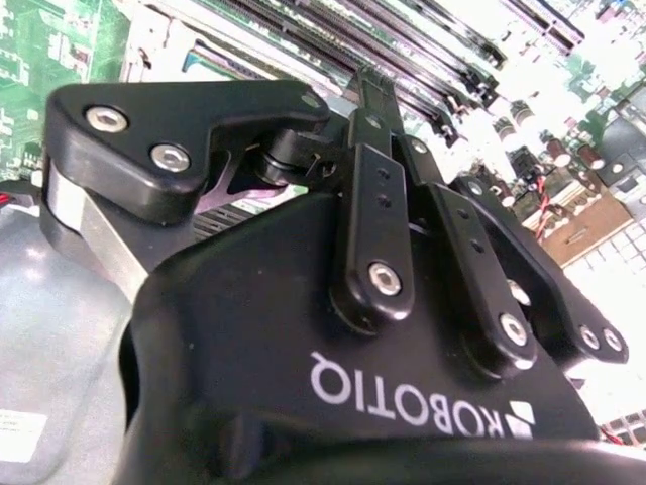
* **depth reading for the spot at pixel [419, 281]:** 7.8 cm.
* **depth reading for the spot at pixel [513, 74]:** 15.3 cm.
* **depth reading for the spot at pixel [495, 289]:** 7.6 cm.
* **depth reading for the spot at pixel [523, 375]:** 7.2 cm.
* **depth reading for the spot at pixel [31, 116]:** 17.1 cm.
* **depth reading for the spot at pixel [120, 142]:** 6.8 cm.
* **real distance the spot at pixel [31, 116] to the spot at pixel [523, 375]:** 20.6 cm.
